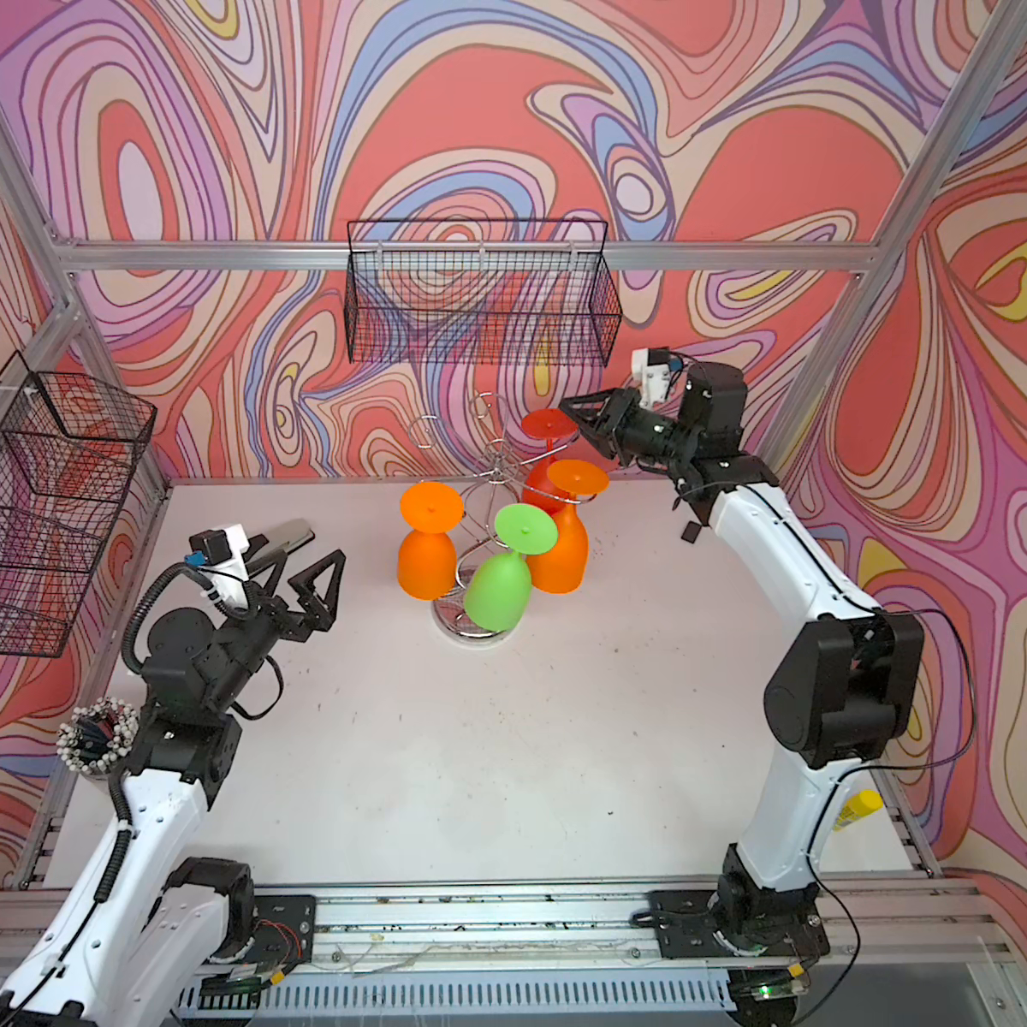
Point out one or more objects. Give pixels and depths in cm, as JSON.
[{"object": "chrome wire glass rack", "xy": [479, 424], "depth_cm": 119.9}]
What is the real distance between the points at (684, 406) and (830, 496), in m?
0.536
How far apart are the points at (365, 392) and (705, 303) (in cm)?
59.0
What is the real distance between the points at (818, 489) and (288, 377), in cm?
95.5
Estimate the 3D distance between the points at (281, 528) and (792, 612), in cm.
83.5
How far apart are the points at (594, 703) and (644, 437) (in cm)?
40.7
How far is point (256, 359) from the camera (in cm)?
108.2
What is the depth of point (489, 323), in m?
1.048
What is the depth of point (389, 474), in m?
1.279
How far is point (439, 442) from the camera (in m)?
1.227
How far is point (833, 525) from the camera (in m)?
1.058
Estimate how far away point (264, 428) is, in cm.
118.9
